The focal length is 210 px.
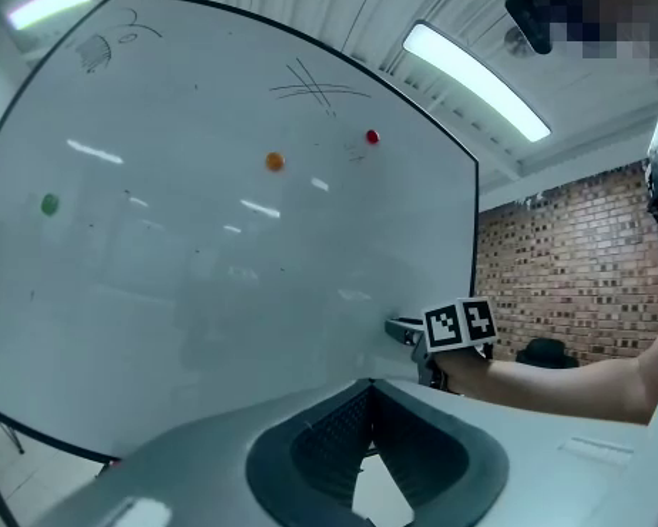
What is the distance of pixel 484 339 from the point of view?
215mm

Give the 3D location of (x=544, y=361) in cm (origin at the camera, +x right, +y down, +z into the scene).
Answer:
(156.4, 72.2, 100.0)

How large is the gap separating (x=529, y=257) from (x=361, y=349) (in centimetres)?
212.5

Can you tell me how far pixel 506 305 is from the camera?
1.614 metres

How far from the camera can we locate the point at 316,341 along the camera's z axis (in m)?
0.349

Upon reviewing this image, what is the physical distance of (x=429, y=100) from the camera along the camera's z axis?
58.66 inches

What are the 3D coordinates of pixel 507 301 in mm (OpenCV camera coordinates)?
(1709, 353, 1610)

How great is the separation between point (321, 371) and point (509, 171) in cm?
267.5

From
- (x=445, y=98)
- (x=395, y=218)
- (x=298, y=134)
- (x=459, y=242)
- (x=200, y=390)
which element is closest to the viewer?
(x=200, y=390)

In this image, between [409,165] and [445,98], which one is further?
[445,98]

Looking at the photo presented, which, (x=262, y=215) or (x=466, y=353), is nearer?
(x=466, y=353)

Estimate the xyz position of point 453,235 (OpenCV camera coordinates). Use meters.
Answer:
(0.333, -0.080, 0.516)

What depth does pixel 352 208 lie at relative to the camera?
1.300ft

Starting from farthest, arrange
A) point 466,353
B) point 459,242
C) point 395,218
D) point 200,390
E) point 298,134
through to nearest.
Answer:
point 459,242 > point 395,218 > point 298,134 > point 200,390 > point 466,353

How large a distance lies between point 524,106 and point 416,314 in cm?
155.7

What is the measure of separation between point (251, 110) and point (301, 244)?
0.822ft

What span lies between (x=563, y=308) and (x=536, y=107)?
170.9cm

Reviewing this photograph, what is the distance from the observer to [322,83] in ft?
1.278

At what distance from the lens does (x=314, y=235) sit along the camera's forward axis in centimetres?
36.3

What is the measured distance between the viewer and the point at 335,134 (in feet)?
1.288

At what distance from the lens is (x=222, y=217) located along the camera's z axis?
0.310 m

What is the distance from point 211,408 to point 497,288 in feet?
7.911

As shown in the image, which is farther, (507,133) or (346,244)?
(507,133)
